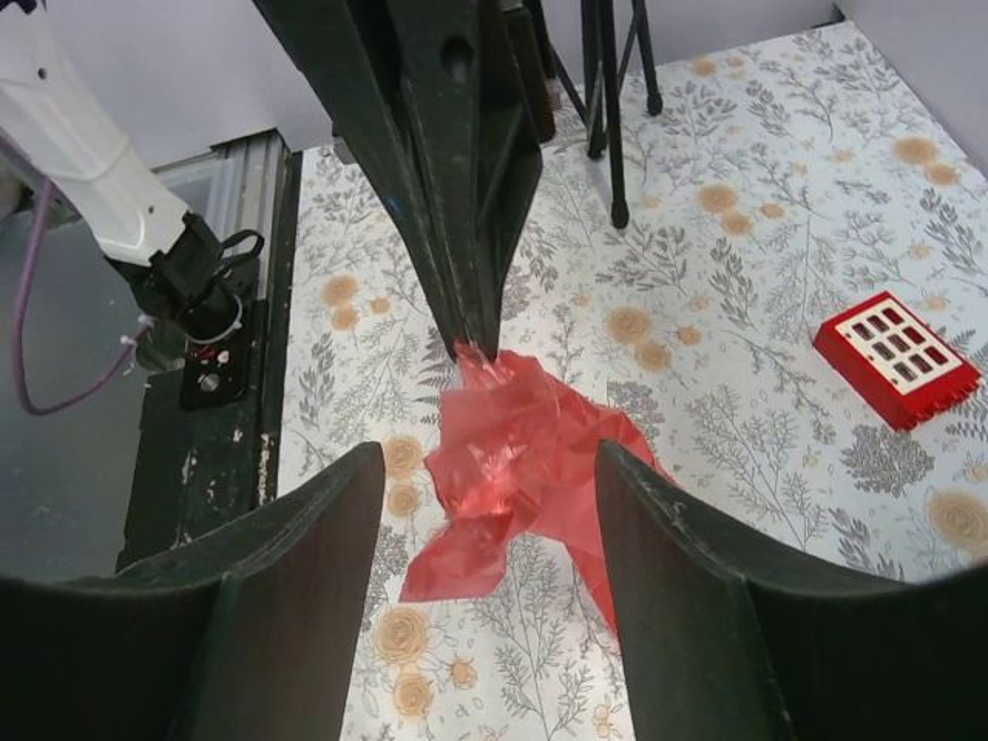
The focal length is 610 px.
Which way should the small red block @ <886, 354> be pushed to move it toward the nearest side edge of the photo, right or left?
right
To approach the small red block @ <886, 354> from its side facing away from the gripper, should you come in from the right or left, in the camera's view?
right
